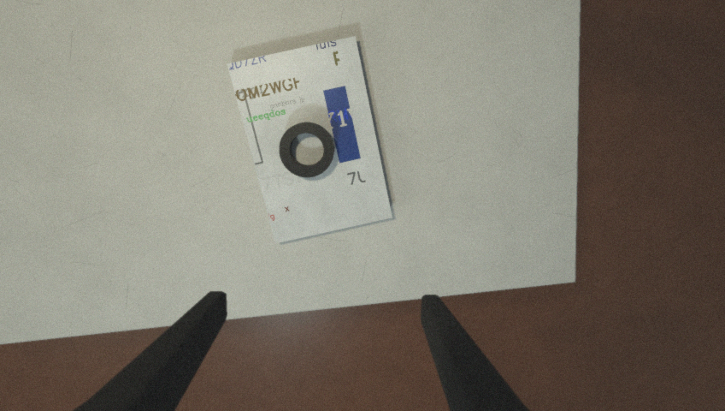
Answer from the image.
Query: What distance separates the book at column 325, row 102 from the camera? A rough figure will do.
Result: 42 cm.
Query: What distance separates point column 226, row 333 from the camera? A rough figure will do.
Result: 135 cm.
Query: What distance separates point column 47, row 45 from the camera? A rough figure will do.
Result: 41 cm.
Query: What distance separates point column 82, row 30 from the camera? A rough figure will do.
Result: 41 cm.
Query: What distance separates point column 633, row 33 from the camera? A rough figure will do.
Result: 123 cm.
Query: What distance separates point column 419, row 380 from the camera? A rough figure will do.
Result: 143 cm.
